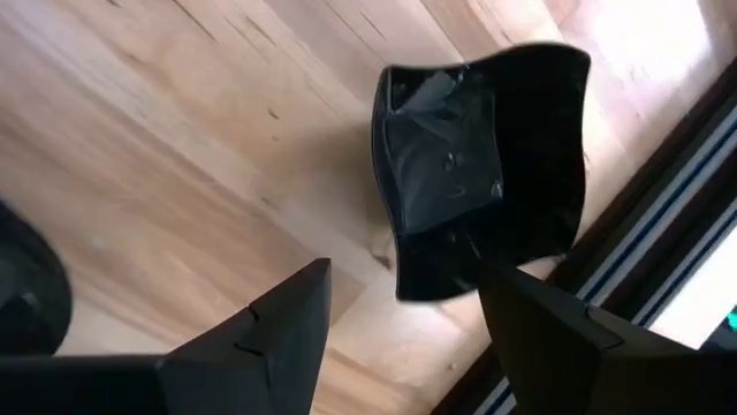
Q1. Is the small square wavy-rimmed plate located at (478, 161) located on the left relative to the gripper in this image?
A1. no

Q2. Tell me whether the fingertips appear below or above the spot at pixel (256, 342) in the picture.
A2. above

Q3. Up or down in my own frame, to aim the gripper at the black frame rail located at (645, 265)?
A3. down

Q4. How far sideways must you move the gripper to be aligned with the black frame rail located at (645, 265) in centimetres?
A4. right: 14.6 cm

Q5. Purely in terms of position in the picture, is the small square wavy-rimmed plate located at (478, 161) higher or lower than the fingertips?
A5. higher

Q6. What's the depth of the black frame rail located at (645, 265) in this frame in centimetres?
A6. roughly 21.4 cm

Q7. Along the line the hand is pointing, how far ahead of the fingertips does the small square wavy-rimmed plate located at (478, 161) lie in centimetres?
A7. roughly 5.7 cm

